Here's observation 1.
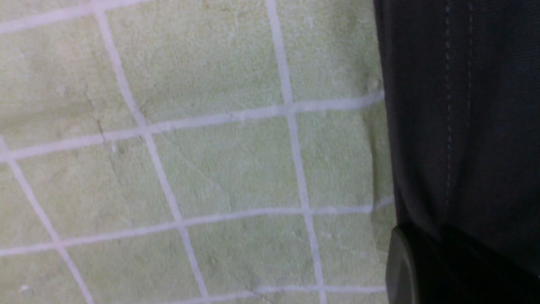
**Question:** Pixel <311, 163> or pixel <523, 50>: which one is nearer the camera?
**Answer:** Pixel <523, 50>.

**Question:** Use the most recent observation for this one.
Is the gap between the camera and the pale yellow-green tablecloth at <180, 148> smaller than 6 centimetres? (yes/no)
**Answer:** No.

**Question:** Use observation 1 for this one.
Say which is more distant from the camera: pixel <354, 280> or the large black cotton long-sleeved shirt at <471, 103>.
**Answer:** Pixel <354, 280>.

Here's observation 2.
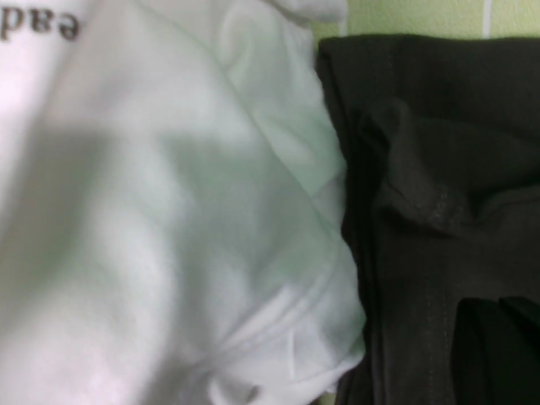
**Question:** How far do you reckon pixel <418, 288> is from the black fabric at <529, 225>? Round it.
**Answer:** ~4 centimetres.

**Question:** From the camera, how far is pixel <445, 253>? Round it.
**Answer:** ~15 centimetres.

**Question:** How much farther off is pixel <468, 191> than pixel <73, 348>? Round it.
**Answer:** ~7 centimetres.

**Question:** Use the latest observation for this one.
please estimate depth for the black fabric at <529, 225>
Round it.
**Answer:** ~15 centimetres.

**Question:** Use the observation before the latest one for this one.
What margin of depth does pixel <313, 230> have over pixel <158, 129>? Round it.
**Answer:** ~2 centimetres.

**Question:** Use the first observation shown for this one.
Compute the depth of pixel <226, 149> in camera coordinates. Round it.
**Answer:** ~13 centimetres.

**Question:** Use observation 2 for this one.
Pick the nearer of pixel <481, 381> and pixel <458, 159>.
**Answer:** Pixel <481, 381>.

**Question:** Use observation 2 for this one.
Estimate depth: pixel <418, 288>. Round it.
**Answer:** ~15 centimetres.

